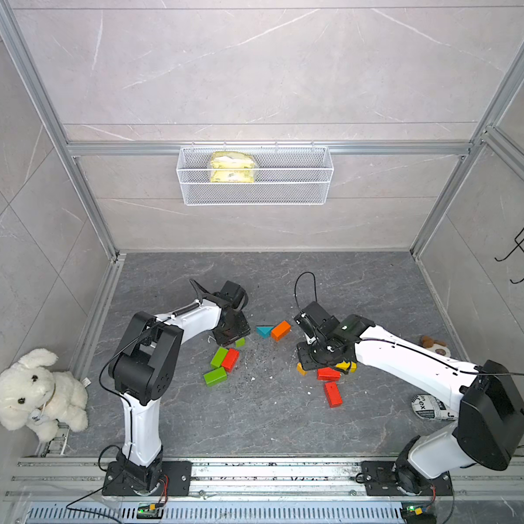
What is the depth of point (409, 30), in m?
0.74
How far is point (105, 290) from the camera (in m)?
1.17
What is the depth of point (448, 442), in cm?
52.4
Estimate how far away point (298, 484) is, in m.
0.74
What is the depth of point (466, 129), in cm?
91.5
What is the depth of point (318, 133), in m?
0.92
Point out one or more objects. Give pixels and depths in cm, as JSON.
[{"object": "orange block", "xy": [281, 330], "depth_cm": 98.1}, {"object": "red block vertical", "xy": [333, 396], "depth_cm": 86.3}, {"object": "white plush dog toy", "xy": [28, 394], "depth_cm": 71.0}, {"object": "yellow bag in basket", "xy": [227, 167], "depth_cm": 89.2}, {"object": "green block", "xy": [212, 378], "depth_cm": 88.8}, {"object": "white wire mesh basket", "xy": [285, 175], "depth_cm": 91.6}]
